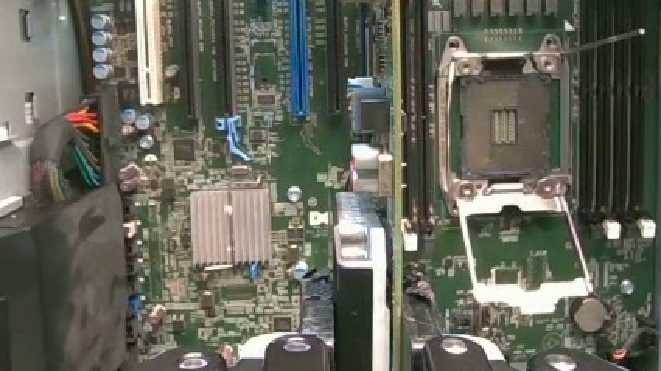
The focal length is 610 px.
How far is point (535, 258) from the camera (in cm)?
36.0
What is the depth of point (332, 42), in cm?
34.4
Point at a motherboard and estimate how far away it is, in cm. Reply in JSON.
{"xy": [251, 76], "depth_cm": 34.6}
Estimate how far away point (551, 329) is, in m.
0.364
